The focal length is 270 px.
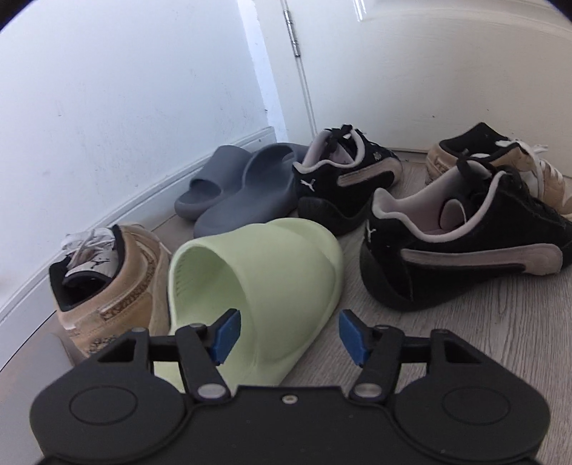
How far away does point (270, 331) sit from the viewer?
14.5 centimetres

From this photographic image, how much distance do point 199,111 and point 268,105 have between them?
17.9 cm

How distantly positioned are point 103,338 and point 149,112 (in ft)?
1.227

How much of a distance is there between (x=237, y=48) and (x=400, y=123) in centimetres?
37.5

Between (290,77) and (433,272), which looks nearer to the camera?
(433,272)

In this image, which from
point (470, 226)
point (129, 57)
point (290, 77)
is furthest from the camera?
point (290, 77)

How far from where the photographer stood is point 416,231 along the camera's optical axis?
0.488 feet

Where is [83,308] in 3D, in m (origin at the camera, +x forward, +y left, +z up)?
(0.140, 0.143, -0.042)

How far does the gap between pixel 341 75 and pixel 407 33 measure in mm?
153

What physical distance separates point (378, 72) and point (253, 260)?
0.415 meters

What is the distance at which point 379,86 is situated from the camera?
38.8cm

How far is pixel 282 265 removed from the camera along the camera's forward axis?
16.9 cm

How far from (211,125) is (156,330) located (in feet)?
1.362

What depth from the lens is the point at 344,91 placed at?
17.02 inches

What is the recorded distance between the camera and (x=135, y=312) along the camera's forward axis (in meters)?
0.169

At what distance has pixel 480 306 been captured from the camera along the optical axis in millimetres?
166

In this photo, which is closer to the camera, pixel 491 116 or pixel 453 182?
pixel 453 182

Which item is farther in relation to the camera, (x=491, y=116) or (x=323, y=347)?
(x=491, y=116)

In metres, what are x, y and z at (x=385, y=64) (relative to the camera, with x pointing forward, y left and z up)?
(0.355, -0.161, 0.312)

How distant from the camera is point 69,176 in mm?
280

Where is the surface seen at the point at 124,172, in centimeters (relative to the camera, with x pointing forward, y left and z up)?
(35.6, 26.5, 12.0)

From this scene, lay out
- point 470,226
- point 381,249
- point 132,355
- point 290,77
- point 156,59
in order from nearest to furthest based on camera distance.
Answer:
point 132,355 < point 470,226 < point 381,249 < point 156,59 < point 290,77

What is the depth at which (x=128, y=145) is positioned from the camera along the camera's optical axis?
34.7cm
